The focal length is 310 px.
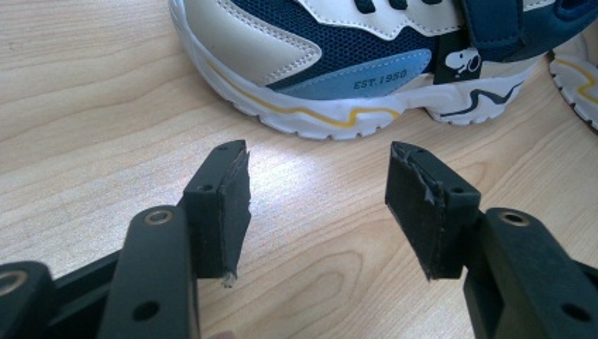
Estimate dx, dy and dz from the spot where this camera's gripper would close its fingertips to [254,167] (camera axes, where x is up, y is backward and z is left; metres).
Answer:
(-0.004, -0.034, 0.025)

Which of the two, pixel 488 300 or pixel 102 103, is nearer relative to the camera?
pixel 488 300

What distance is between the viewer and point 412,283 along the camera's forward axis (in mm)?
143

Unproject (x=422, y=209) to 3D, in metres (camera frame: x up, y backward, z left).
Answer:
(-0.010, -0.077, -0.031)

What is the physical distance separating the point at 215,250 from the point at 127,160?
0.245 ft

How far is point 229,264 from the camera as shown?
2.98 inches

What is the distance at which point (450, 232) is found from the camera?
71mm

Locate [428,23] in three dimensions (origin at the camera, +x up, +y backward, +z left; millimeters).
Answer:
(63, -130, -55)

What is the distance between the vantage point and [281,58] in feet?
0.41

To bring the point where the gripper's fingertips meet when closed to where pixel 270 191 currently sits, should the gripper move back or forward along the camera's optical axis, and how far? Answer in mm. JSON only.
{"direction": "forward", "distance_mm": 31}

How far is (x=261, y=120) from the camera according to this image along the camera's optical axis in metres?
0.15

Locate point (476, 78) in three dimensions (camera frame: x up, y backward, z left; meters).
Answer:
(0.048, -0.160, -0.093)

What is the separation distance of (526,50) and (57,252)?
0.21m

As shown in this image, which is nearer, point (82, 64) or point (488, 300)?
point (488, 300)

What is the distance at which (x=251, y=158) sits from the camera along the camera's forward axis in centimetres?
14.3

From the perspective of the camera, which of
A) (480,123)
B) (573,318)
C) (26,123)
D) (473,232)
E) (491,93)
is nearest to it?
(573,318)

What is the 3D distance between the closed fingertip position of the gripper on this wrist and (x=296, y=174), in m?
0.04

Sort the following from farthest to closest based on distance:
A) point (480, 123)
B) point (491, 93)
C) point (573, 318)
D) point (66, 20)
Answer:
1. point (480, 123)
2. point (491, 93)
3. point (66, 20)
4. point (573, 318)

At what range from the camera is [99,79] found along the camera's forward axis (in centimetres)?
13.5

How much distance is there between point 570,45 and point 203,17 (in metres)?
0.32

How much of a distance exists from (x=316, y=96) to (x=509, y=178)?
14.9 cm

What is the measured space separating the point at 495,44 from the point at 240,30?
11.2 centimetres

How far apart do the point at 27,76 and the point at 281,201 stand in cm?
11.7

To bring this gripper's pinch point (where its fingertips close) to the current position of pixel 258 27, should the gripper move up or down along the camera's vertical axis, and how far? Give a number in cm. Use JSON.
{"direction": "up", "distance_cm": 5.1}

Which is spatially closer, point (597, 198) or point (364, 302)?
point (364, 302)

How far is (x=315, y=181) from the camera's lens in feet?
0.49

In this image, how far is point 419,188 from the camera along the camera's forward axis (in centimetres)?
7.7
